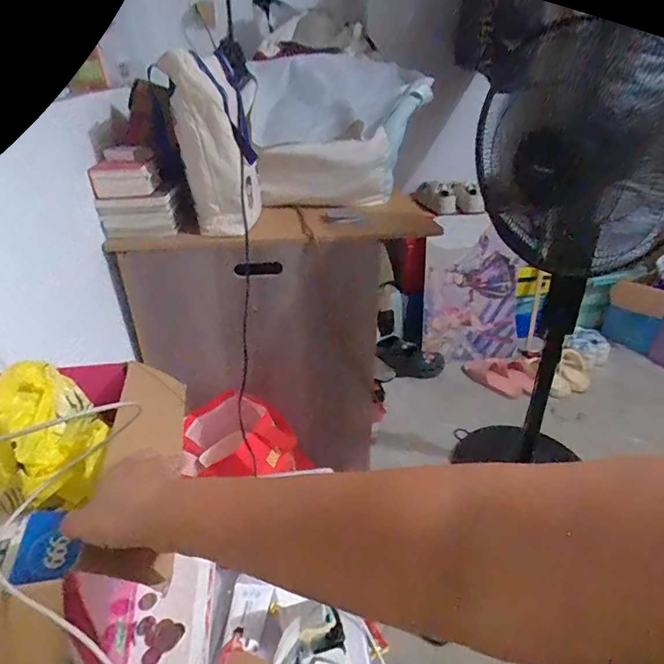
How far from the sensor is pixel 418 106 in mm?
1241

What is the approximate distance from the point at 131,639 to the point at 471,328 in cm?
157.4

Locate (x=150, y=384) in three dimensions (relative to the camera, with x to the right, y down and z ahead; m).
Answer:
(-0.217, 0.063, 0.555)

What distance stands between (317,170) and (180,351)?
1.957ft

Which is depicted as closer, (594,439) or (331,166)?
(331,166)

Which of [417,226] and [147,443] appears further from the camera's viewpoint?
[417,226]

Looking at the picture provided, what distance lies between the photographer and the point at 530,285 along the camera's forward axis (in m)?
1.816

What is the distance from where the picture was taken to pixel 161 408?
21.49 inches

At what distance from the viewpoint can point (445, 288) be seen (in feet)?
5.806

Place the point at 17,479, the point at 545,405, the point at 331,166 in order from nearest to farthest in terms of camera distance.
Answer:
1. the point at 17,479
2. the point at 331,166
3. the point at 545,405

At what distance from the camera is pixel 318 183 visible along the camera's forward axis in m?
1.293

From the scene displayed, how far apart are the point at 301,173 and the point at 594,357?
52.02 inches

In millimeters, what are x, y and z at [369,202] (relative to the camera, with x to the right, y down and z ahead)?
(94, -329, 1181)

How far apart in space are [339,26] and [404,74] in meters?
0.443

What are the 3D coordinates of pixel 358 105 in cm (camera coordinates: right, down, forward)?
(7.1, -59.4, 122.4)

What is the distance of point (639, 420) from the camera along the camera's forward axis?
1545 millimetres

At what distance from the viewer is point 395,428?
4.979 ft

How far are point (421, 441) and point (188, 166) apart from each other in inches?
39.36

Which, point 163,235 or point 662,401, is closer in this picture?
point 163,235

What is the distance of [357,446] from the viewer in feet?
4.362

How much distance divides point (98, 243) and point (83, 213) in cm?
6.3

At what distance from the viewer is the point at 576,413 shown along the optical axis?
1.543 metres

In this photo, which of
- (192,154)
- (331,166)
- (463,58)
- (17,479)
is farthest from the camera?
(463,58)
